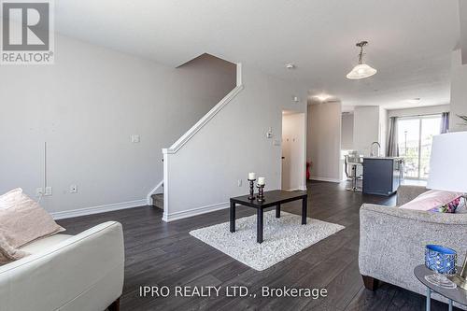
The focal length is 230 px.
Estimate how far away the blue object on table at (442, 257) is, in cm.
115.2
